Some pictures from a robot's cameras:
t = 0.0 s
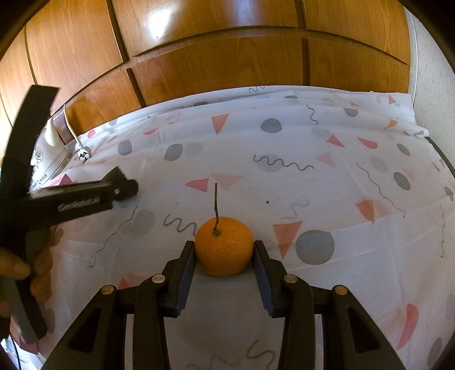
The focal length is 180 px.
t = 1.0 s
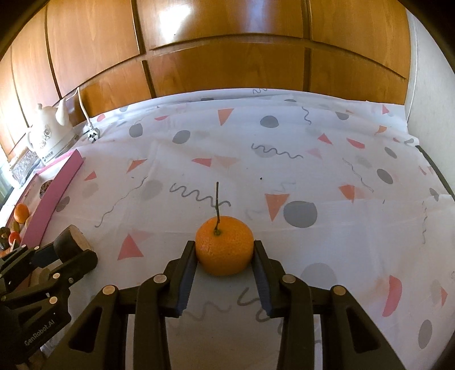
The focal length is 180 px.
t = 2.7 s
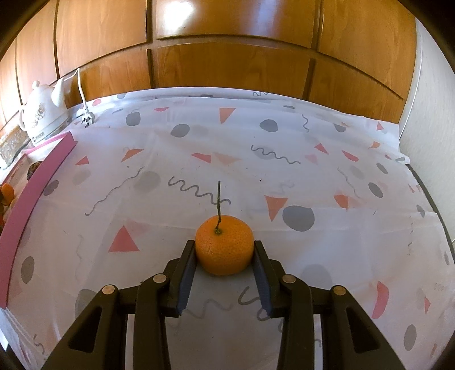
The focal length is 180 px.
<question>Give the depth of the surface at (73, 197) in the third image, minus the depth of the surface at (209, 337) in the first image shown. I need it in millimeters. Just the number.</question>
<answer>61</answer>
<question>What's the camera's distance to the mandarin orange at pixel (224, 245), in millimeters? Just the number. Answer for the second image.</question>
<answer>98</answer>
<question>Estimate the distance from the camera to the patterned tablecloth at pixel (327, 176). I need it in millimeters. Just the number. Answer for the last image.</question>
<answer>191</answer>
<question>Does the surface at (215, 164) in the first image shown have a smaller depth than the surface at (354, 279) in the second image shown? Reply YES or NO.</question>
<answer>NO.</answer>
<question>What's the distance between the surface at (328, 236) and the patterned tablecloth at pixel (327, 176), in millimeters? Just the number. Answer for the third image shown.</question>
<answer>92</answer>
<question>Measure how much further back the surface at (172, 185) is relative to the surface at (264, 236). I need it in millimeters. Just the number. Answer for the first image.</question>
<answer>57</answer>
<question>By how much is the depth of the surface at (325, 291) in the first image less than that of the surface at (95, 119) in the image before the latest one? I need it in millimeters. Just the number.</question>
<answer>302</answer>
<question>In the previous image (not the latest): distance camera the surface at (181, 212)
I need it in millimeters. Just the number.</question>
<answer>156</answer>
